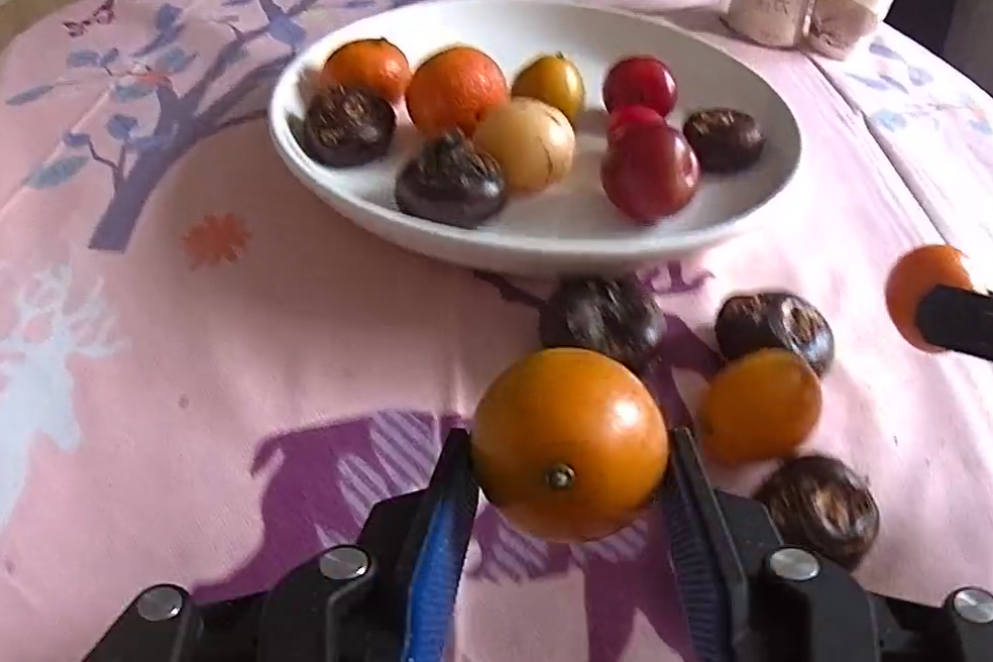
[request] i want the dark fruit at (611, 316) where the white plate at (587, 225) is. how far left/right, up/down and forward/back in camera terms? [inches] Round it. Positive means right and down and forward.
[reply] +0, -1, +2
[request] where is the big orange at (571, 443) relative to the white plate at (587, 225) in camera left/right, up/down, forward/back terms? [inches] Round it. Positive means right and down and forward.
[reply] +0, +2, -6
[request] Is the big orange at (571, 443) too wide for fingers limited to a 0.87 in opening?
[reply] yes
